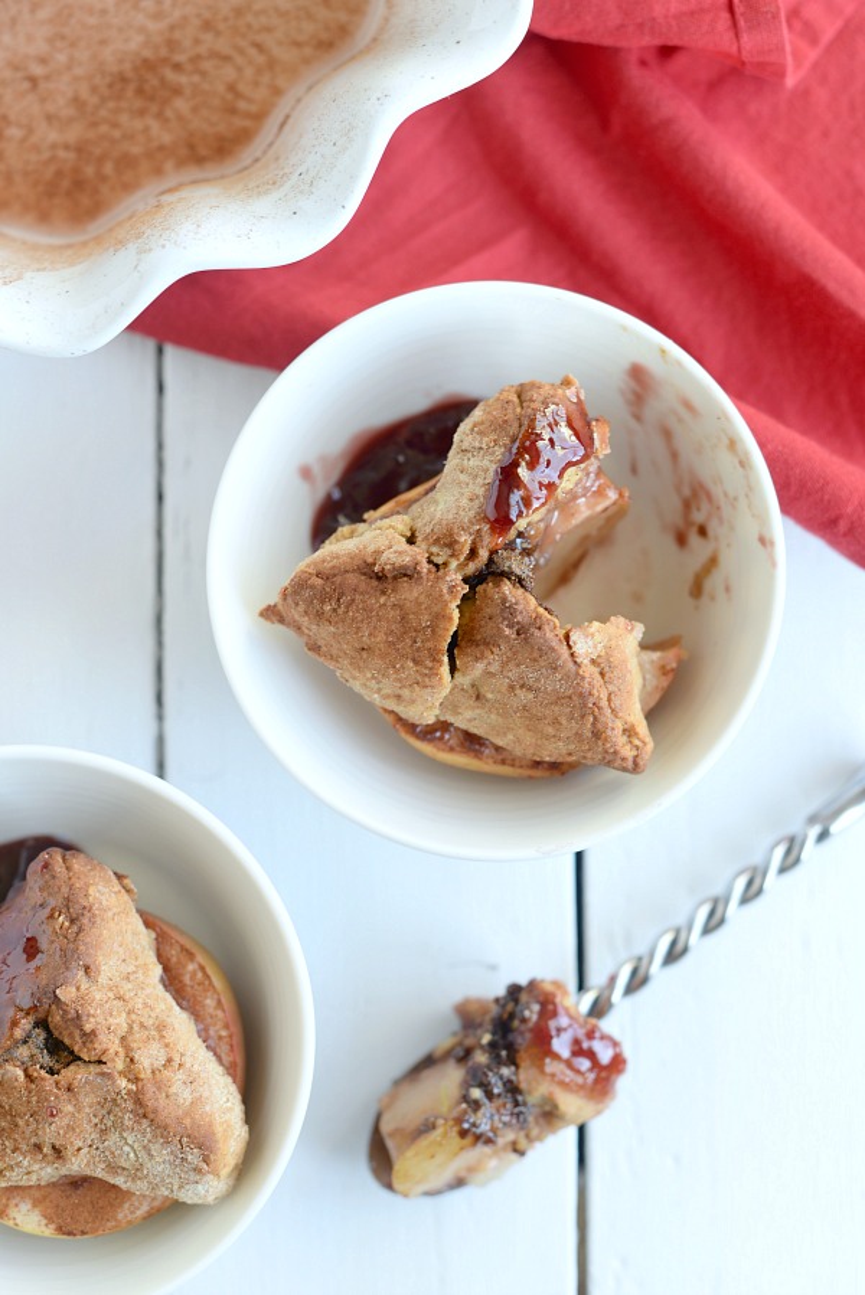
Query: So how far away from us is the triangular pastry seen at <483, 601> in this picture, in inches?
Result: ~19.1 inches
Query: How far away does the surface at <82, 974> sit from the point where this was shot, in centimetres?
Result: ~49.0 centimetres
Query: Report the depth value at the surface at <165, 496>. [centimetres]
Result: ~57.5 centimetres
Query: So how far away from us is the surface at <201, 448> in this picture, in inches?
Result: ~22.7 inches
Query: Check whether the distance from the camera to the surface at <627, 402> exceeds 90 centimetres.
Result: nope
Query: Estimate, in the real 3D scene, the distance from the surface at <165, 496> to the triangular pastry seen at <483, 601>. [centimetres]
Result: ~12.9 centimetres
